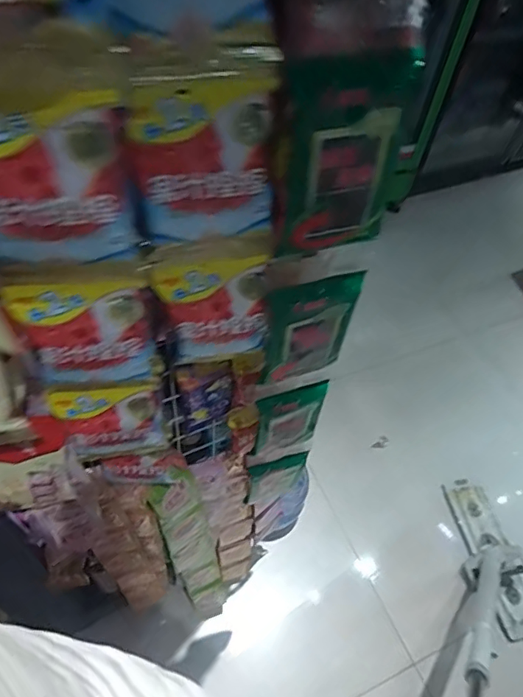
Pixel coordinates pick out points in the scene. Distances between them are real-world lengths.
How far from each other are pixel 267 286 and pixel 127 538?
58.6 centimetres

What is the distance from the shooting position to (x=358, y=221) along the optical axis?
0.371 meters

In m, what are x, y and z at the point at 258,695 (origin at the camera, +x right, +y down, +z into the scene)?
(-0.007, 0.781, 1.152)

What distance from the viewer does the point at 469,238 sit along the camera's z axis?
2148 mm

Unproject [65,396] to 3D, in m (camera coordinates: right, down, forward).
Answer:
(-0.174, 0.042, 0.455)

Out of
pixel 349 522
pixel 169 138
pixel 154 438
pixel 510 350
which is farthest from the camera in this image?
pixel 510 350

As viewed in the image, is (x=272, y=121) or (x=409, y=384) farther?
(x=409, y=384)

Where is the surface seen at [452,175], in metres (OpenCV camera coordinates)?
(0.860, -0.777, 2.300)

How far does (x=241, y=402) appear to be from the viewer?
636mm

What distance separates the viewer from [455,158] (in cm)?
222.6

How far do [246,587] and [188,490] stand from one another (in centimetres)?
62.2

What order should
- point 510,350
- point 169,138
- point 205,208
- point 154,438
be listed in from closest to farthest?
point 169,138
point 205,208
point 154,438
point 510,350

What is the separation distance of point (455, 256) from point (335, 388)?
2.994 feet

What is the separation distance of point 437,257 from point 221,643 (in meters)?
1.596

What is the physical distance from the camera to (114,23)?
0.261m

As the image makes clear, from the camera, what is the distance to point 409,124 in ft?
5.966

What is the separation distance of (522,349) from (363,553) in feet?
3.259

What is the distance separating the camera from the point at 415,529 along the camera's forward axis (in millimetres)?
1388

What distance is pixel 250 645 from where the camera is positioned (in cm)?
120.7

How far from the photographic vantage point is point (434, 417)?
1.636 metres

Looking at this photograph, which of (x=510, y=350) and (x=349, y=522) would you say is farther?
(x=510, y=350)

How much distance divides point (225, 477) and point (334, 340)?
435mm
